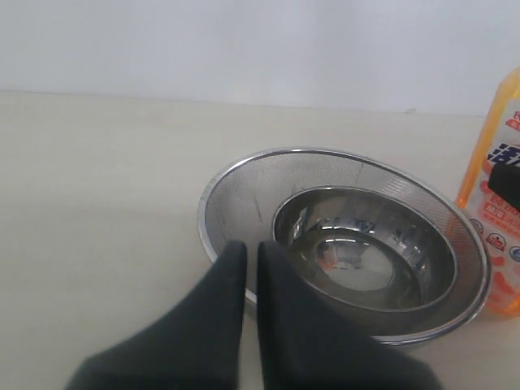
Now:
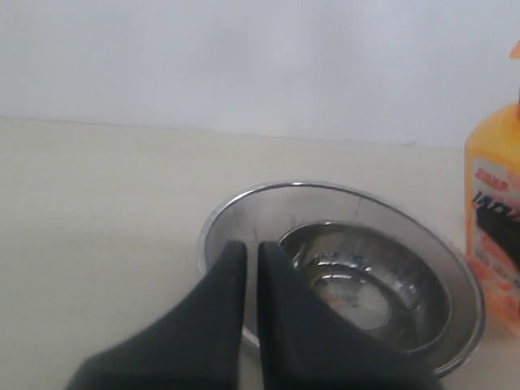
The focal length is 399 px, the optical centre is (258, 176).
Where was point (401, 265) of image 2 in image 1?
[405, 227]
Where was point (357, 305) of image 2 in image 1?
[361, 267]
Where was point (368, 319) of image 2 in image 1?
[372, 281]
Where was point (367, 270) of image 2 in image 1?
[370, 233]
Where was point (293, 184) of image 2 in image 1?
[293, 151]
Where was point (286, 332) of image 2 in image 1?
on the gripper
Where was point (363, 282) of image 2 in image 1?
[366, 244]
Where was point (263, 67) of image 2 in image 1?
[259, 33]
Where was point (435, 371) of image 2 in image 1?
[441, 328]
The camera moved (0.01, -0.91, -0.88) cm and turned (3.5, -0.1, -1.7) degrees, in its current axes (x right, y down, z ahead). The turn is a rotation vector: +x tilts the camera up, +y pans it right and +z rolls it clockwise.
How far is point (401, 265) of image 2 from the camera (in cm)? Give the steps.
Same point in image 1: (405, 227)
Lens distortion: small
Without the rotation = (405, 227) rotated by (-3.5, 0.1, 1.7) degrees = (405, 256)
Shift in y = 256 - 265 = -9 px, too small to triangulate
Depth ≈ 34.9 cm
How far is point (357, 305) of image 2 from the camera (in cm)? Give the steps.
Same point in image 1: (361, 267)
Lens distortion: small
Without the rotation = (361, 267) rotated by (-3.5, 0.1, 1.7) degrees = (360, 296)
Shift in y = 296 - 305 = -9 px, too small to triangulate
Depth ≈ 32.2 cm
